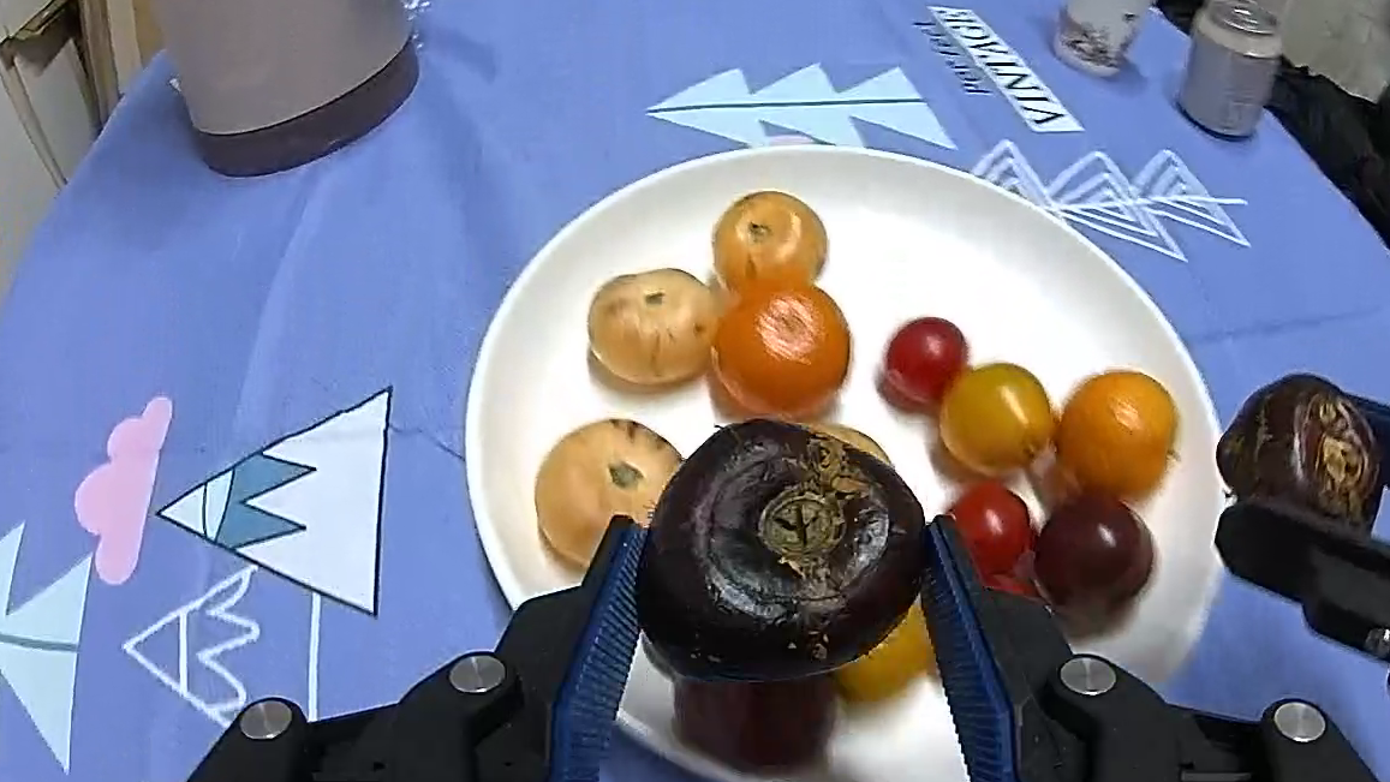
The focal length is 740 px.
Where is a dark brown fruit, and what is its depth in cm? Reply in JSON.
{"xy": [785, 539], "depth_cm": 11.0}
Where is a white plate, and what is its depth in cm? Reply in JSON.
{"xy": [918, 237], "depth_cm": 31.5}
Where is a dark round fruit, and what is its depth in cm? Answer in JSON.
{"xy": [1092, 545], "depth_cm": 19.4}
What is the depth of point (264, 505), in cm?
21.7
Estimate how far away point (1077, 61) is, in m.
0.47
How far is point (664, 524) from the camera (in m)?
0.11
